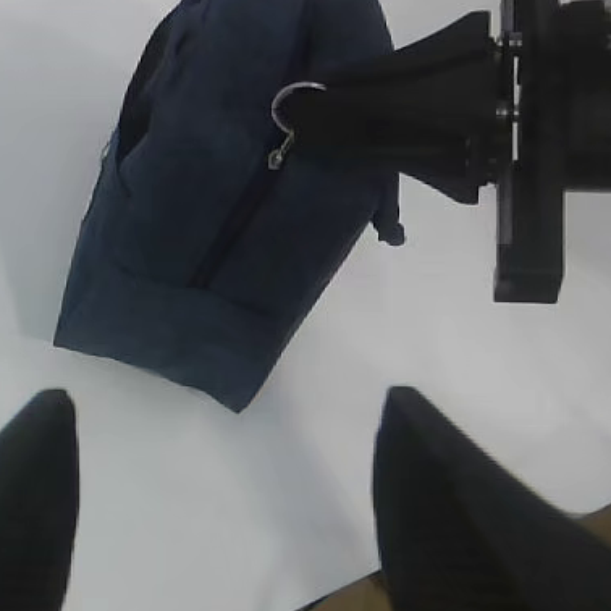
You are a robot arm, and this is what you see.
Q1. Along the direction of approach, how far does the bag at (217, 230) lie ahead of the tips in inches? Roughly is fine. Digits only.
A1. 9

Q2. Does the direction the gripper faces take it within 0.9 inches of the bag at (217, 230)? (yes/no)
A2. no

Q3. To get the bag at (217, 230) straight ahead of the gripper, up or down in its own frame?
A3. down

